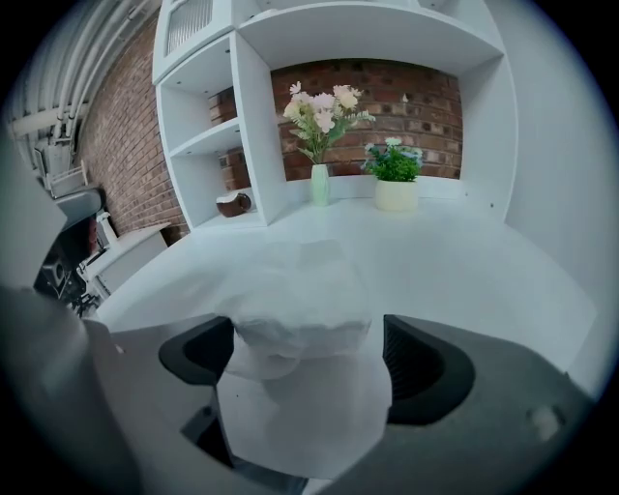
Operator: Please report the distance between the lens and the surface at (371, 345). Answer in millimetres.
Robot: About 101 mm
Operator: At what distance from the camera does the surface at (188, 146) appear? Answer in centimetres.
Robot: About 27.1 cm
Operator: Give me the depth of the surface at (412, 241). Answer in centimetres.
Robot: About 21.8 cm
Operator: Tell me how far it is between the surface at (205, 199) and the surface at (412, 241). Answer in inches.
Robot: About 23.8 in
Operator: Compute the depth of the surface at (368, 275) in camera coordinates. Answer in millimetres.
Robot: About 172 mm
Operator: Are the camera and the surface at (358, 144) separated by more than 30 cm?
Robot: Yes
